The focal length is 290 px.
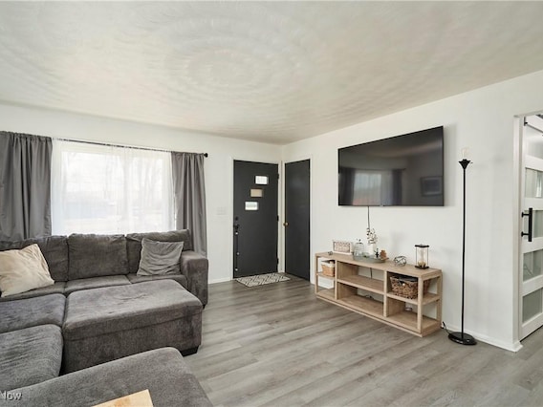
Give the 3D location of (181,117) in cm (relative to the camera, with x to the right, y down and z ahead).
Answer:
(-118, -112, 385)

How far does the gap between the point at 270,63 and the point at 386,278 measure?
247cm

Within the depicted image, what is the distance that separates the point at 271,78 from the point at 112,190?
2735 millimetres

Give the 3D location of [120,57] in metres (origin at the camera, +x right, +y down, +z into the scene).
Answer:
(-1.15, -1.12, 2.26)

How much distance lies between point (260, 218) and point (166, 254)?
6.50ft

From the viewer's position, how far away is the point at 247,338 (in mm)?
2852

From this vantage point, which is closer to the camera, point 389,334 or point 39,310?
point 39,310

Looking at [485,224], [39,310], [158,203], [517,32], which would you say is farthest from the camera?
[158,203]

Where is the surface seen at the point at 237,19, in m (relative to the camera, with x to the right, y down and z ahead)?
(-0.20, -1.11, 1.77)

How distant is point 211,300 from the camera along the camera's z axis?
3.96 m

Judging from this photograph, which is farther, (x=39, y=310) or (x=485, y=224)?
(x=485, y=224)

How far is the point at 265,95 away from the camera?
3005mm

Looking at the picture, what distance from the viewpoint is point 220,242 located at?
4899mm

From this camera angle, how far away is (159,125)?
431 cm

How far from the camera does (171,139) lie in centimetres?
447

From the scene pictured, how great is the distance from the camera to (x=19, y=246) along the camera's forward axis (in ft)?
10.3

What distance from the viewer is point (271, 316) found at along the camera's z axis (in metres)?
3.39

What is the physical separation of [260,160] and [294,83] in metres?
2.67

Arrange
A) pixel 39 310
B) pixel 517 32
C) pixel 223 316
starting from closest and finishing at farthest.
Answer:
1. pixel 517 32
2. pixel 39 310
3. pixel 223 316

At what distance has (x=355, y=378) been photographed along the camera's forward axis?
2.19 meters

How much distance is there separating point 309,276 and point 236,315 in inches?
71.9

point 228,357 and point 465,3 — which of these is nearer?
point 465,3

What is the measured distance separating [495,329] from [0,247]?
494 cm
